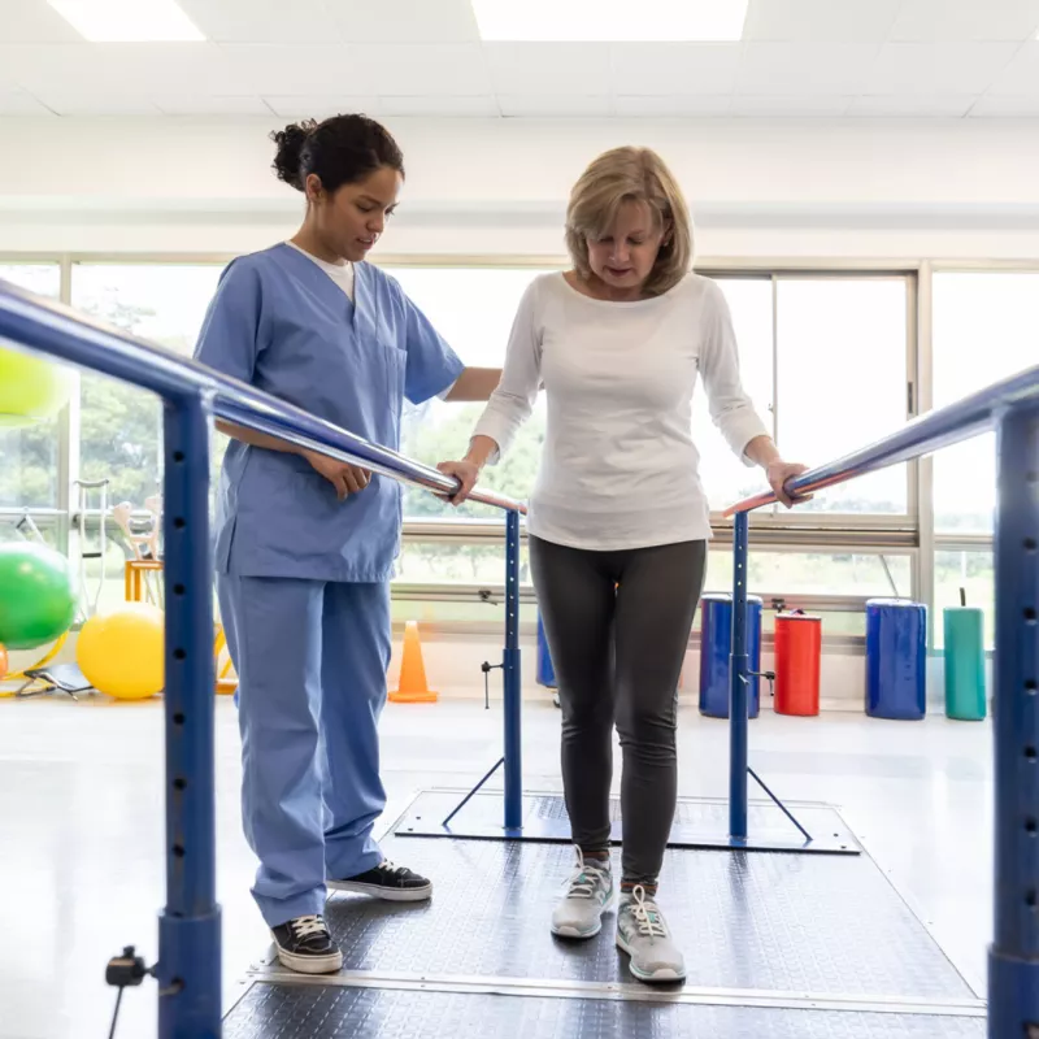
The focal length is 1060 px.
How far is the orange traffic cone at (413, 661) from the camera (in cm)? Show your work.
Opposite edges: (412, 620), (412, 703)
True size ~ 37.5 cm
Size in pixels = 703 - 620 = 83 px
Depth = focal length * true size / size in pixels = 1060 * 37.5 / 83 = 478.9 cm
